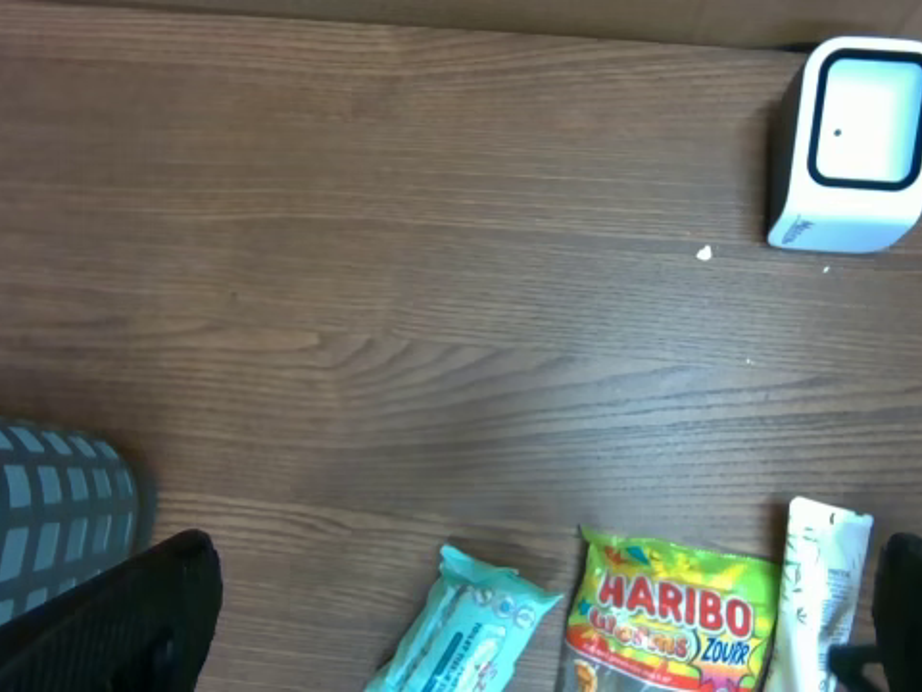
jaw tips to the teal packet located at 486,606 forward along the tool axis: 8.3 in.
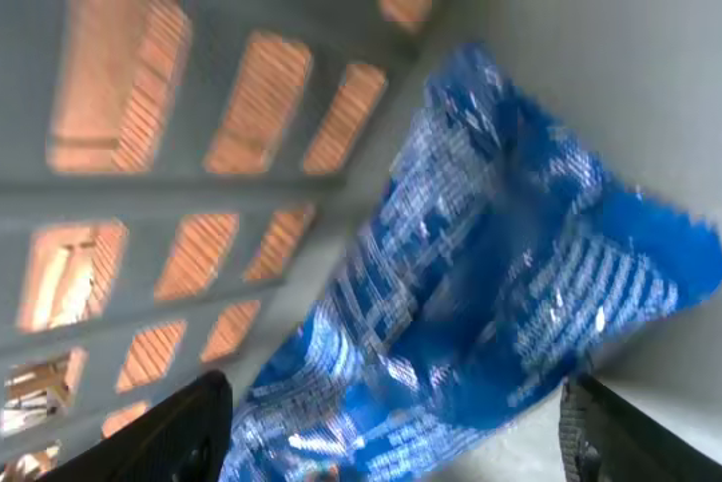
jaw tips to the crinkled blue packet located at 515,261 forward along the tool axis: 0.3 in.
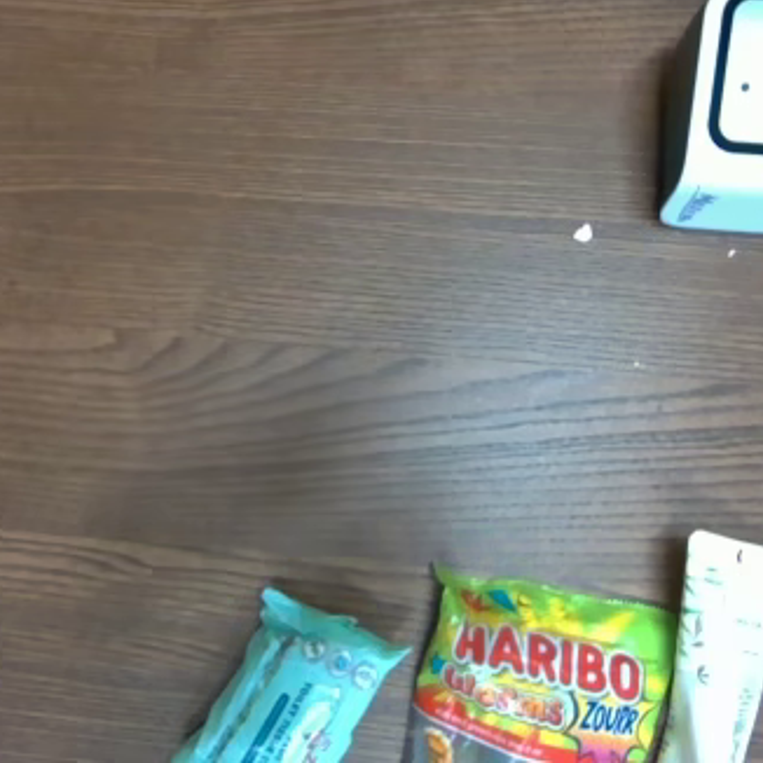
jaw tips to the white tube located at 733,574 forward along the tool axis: 9.2 in.
